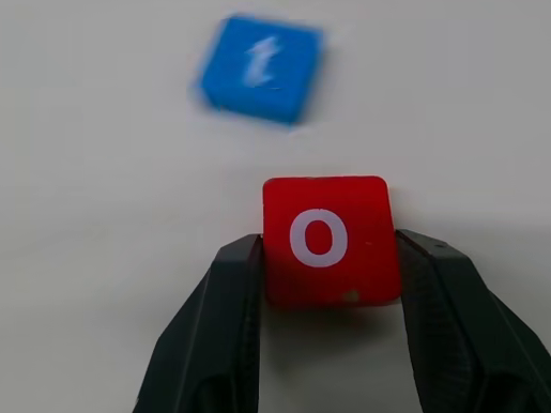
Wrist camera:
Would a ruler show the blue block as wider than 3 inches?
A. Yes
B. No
B
